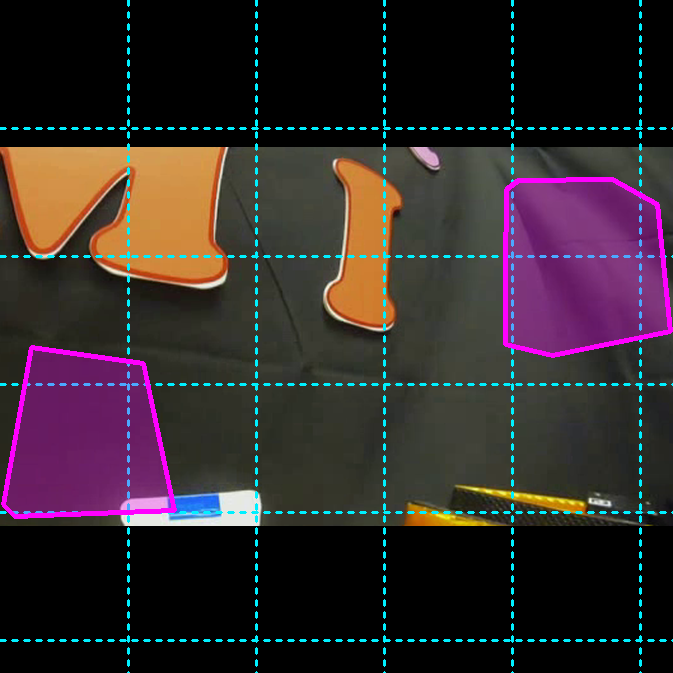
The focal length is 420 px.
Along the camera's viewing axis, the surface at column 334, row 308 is 59.6 cm out.
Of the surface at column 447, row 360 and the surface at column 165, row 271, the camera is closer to the surface at column 165, row 271.
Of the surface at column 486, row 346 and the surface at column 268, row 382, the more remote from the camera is the surface at column 486, row 346.
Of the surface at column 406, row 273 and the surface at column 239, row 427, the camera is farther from the surface at column 406, row 273.
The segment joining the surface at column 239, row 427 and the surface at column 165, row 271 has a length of 23.1 cm.
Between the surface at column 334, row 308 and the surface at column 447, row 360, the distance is 33.8 cm.
